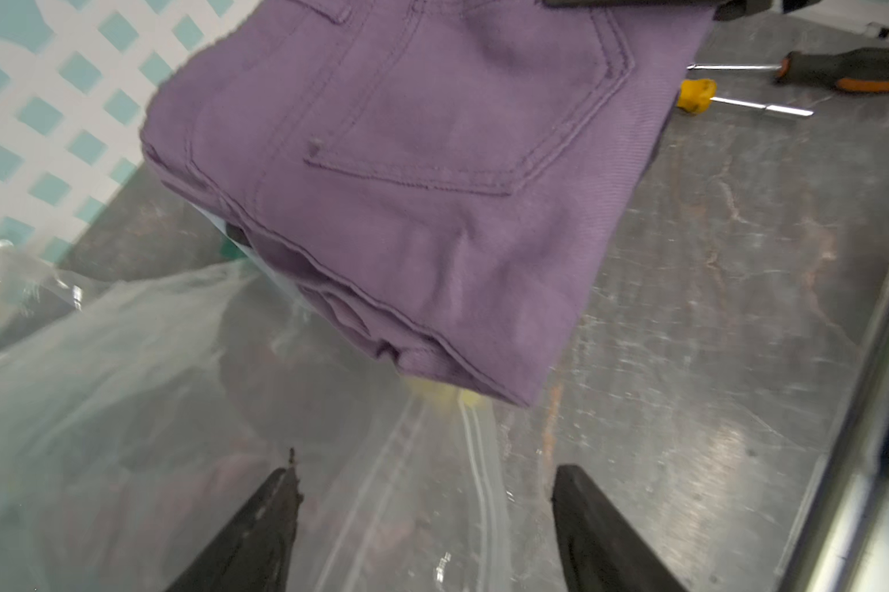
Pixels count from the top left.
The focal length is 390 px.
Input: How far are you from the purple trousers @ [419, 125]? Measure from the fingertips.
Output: About 155 millimetres.
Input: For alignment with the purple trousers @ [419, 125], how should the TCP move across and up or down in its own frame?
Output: Right: 1 millimetre, up: 64 millimetres.
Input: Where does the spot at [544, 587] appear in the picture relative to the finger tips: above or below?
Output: The spot at [544, 587] appears below the finger tips in the picture.
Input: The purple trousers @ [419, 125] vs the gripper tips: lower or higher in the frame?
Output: In the frame, the purple trousers @ [419, 125] appears higher than the gripper tips.
